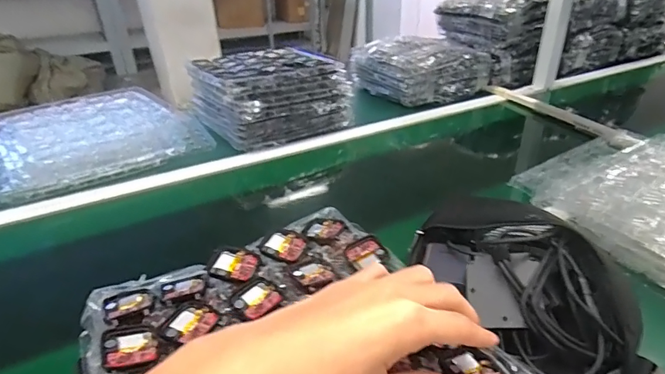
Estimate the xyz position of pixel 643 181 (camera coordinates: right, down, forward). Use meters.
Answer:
(0.420, -0.008, 0.559)

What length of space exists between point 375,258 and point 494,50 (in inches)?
38.12

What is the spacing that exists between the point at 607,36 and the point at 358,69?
0.838 m

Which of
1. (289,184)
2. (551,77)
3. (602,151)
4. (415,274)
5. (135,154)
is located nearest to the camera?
(415,274)

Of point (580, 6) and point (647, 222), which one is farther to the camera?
point (580, 6)

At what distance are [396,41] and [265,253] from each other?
0.923 meters

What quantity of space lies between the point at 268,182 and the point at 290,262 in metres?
0.558

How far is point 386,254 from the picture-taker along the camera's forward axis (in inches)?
16.53

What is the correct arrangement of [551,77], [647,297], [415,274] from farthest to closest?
1. [551,77]
2. [647,297]
3. [415,274]

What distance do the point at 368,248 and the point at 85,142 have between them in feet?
2.041

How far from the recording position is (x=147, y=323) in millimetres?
372

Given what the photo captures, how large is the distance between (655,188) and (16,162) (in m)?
0.989

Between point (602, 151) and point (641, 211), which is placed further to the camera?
point (602, 151)

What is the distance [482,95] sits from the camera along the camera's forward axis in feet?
3.816

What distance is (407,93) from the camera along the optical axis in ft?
3.523

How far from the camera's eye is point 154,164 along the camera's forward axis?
0.853 metres

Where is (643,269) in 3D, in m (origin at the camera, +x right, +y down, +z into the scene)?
(0.411, 0.108, 0.542)

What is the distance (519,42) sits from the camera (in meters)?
1.187

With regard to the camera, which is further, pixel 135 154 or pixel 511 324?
pixel 135 154

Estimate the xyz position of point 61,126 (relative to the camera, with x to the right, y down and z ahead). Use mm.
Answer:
(-504, -111, 895)

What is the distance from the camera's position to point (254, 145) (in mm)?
919

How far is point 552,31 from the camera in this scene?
1.144 metres

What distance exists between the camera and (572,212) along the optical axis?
0.614m
